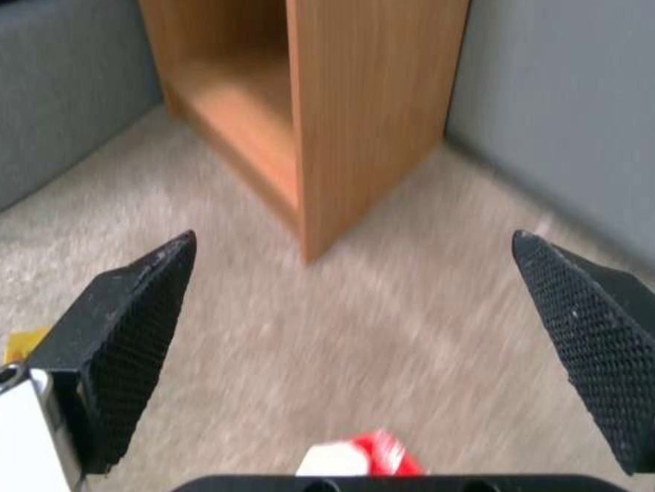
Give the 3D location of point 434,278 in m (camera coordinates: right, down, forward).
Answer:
(0.137, 0.032, 0.464)

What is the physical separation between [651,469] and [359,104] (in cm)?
38.9

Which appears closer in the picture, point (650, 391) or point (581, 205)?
point (650, 391)

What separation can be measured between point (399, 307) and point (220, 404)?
21.9 centimetres

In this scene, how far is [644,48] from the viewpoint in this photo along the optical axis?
1.313 ft

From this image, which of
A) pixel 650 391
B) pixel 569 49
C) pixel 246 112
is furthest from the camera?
pixel 246 112

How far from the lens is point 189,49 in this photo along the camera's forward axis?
62.3cm

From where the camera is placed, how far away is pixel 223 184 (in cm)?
56.4

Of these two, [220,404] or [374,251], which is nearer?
[220,404]

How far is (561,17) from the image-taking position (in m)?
0.443

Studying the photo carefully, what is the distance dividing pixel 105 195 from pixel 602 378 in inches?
24.64

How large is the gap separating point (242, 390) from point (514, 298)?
334 mm

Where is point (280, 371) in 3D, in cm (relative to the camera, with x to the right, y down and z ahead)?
(-5.2, 10.3, 39.5)

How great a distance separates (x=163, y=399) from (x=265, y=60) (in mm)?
478

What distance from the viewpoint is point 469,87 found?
56.8 centimetres

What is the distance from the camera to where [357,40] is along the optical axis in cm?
38.3

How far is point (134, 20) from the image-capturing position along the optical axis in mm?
571

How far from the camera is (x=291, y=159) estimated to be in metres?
0.514

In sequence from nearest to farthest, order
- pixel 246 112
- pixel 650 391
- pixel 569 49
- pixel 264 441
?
pixel 650 391 → pixel 264 441 → pixel 569 49 → pixel 246 112

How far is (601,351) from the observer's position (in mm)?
85

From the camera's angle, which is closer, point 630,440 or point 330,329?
point 630,440

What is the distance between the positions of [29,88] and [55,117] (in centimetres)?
4.3

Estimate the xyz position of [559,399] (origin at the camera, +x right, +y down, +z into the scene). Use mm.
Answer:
(242, 120, 380)
